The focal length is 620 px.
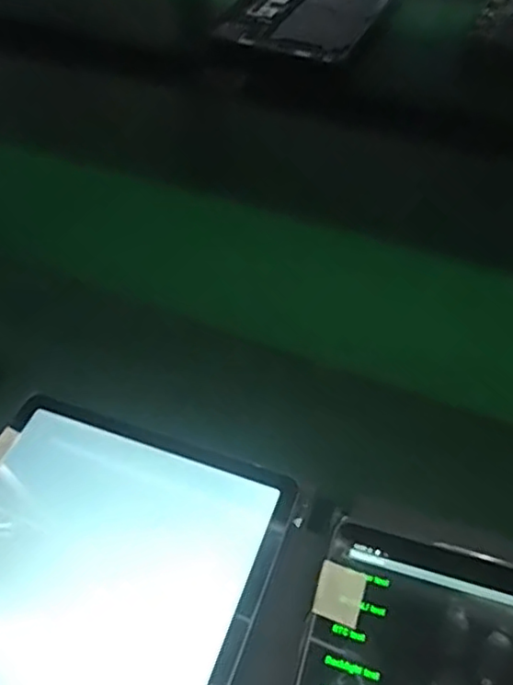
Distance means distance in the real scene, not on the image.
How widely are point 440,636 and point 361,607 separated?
3.7 cm

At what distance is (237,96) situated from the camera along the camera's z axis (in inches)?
24.94

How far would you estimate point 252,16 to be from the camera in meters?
0.717

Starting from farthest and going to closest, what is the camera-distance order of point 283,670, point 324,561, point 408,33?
point 408,33 → point 324,561 → point 283,670

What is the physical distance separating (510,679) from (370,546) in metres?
0.080

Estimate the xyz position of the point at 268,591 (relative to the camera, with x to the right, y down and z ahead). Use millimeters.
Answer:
(6, 117, 295)

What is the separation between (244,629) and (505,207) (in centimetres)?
42.5

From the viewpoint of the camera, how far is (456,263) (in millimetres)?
519

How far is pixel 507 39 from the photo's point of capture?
661mm

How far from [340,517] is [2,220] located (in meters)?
0.367

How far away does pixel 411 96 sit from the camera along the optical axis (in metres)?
0.650

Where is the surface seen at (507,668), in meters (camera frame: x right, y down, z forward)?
(0.110, 0.143, 0.271)

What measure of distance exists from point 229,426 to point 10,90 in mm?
953

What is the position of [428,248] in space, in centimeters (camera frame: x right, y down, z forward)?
(14.8, -8.0, 52.8)

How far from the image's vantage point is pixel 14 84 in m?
1.080

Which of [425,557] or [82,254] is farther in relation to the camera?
[82,254]

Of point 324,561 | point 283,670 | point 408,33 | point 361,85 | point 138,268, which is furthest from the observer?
point 408,33

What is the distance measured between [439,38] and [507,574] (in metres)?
0.645

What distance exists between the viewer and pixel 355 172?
575mm

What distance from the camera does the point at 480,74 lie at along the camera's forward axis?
26.26 inches

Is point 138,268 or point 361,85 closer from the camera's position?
point 138,268

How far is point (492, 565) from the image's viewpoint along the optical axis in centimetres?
30.0
